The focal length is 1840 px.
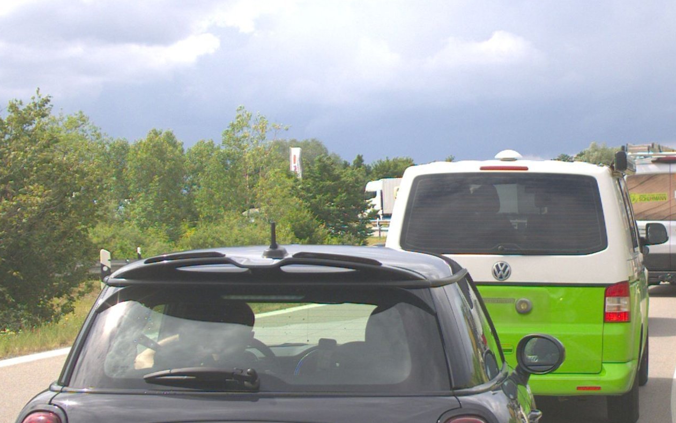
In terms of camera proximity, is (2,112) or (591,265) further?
(2,112)

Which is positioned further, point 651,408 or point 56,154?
point 56,154

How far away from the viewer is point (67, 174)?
35357 millimetres

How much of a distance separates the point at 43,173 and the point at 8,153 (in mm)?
3554

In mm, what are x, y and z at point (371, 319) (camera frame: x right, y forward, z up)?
(99, 5398, -316)

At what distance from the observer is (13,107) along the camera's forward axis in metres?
33.1

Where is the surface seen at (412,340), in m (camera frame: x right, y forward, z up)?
(0.22, 5.41, -0.38)

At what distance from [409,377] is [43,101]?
29352mm

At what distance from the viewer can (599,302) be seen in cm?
1244

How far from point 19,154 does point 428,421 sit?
28899 millimetres

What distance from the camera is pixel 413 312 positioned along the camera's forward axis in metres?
5.30

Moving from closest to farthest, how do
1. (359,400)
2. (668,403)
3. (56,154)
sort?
1. (359,400)
2. (668,403)
3. (56,154)

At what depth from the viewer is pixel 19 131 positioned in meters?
33.9

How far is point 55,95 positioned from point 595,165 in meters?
20.5

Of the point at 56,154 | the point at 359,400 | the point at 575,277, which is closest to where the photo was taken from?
the point at 359,400

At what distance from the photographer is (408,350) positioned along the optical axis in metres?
5.28

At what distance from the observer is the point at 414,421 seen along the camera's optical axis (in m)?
5.23

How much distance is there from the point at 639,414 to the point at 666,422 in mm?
807

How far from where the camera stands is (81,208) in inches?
1340

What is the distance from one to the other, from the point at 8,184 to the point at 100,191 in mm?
2844

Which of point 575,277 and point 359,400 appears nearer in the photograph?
point 359,400

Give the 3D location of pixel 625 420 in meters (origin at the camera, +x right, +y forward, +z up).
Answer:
(2.02, 12.83, -1.46)

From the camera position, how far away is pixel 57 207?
102 ft
